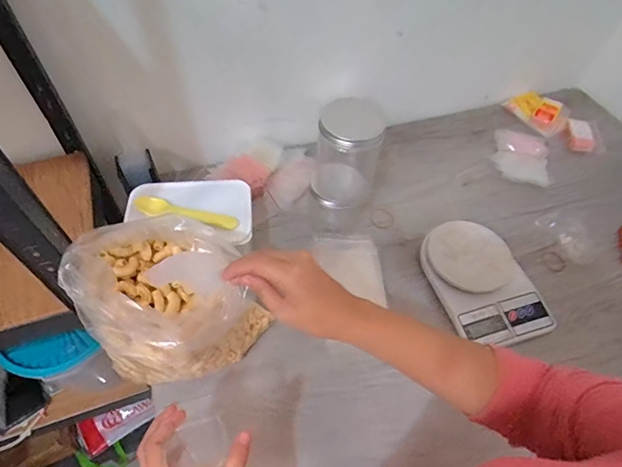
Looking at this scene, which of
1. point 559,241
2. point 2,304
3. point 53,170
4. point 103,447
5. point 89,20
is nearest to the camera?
point 2,304

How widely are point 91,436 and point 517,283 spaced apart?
3.710ft

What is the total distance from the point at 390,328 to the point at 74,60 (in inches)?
23.52

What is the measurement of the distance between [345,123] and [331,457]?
1.496 feet

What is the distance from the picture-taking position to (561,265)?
0.70m

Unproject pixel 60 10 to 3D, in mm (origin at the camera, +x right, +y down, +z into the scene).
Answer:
(-344, -308, 549)

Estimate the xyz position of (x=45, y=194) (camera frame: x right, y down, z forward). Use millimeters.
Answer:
(-412, -61, 617)

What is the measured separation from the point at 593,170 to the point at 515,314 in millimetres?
480

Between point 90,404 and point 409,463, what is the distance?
0.67 metres

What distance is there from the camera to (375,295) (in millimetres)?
647

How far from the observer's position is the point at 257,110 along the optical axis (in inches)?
31.32

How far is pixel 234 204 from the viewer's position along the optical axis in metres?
0.63

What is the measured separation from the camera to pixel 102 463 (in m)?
1.09

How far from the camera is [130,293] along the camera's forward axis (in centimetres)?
47.9

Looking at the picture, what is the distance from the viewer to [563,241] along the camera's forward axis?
0.74m

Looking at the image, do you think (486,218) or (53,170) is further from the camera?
(486,218)

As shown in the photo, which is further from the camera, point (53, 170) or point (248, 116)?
point (248, 116)

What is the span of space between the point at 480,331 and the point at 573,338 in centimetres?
15.1

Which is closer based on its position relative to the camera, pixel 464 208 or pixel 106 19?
pixel 106 19

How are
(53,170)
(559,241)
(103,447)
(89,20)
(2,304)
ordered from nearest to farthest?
1. (2,304)
2. (89,20)
3. (53,170)
4. (559,241)
5. (103,447)

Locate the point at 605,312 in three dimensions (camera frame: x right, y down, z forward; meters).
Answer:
(0.479, 0.128, 0.655)

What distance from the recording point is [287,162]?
798 millimetres

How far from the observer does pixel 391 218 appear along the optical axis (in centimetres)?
74.5
